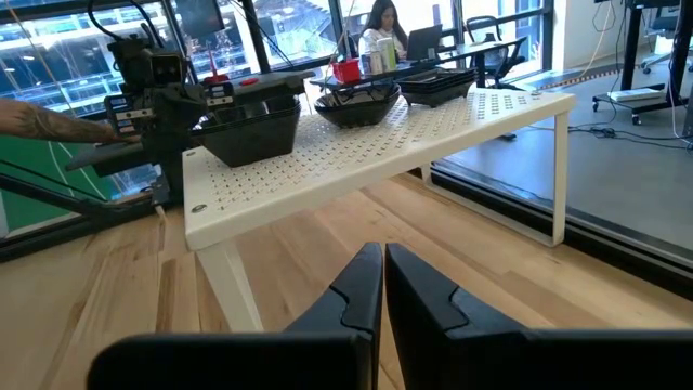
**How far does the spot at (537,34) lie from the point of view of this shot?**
451 cm

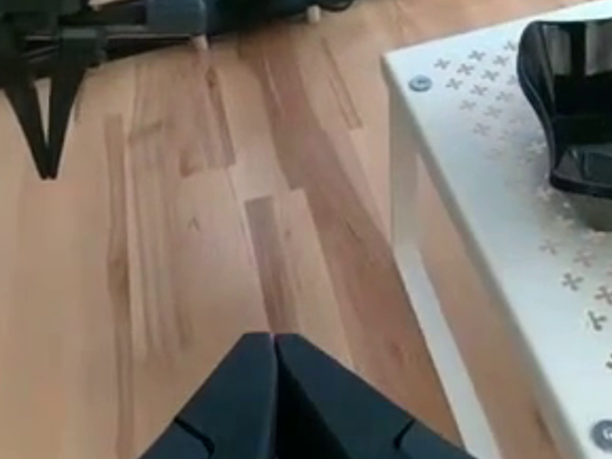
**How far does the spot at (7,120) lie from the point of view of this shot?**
60 cm

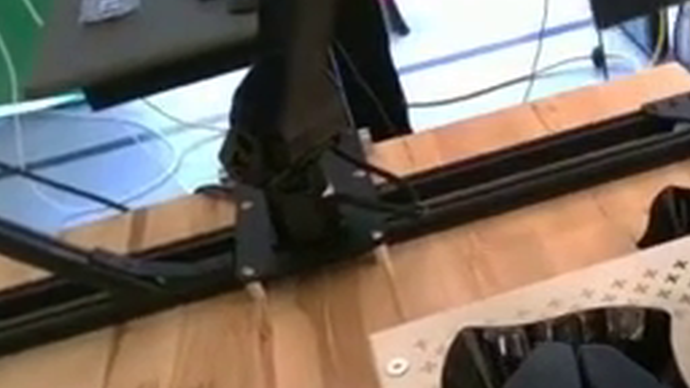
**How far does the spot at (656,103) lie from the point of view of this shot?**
79 cm

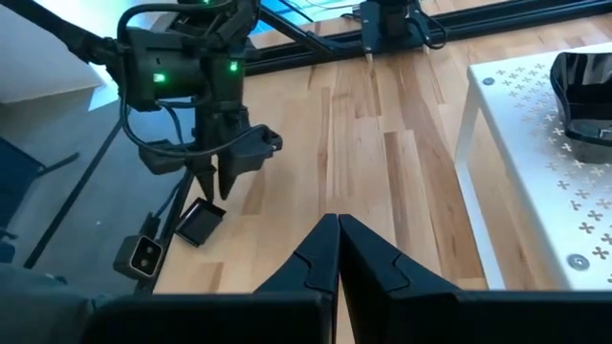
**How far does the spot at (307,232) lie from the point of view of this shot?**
41 cm

